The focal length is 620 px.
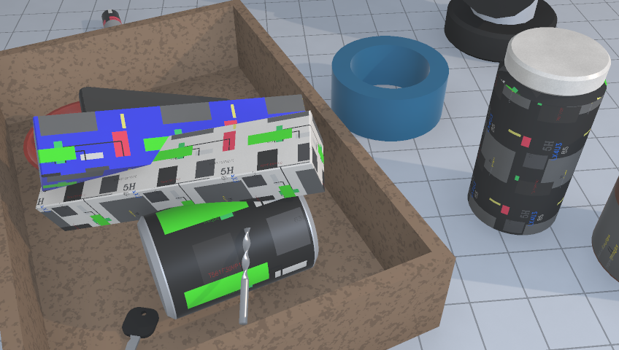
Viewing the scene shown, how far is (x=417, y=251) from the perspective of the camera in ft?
1.321

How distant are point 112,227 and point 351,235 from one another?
0.193m

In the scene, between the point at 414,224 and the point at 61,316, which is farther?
the point at 61,316

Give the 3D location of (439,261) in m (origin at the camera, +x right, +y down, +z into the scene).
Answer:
(0.080, 0.053, 0.379)

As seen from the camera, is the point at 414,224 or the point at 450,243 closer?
the point at 414,224

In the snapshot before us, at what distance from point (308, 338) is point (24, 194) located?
30.3 cm

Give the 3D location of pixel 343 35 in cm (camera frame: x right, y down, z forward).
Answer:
(4.0, -16.4, 72.4)

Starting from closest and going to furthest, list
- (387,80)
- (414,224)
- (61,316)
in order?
(414,224), (61,316), (387,80)

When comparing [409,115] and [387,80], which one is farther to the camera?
[387,80]

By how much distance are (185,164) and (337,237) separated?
0.146 m

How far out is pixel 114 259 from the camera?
47.3 cm

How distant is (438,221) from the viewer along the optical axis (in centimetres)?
50.5

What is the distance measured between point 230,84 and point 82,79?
0.479 ft

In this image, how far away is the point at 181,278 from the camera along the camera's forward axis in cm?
38.9

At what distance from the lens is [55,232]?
49.4cm

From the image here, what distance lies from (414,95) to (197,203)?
0.776ft

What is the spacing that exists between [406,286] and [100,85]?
391 mm

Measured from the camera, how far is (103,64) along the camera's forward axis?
1.972 feet

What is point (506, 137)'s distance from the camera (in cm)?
43.5

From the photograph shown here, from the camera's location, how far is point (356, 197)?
472mm

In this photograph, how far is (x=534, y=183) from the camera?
0.447m

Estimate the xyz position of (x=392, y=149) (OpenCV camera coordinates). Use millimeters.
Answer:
(77, -23, 572)

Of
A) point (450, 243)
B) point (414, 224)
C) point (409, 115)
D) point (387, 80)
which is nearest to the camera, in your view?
point (414, 224)
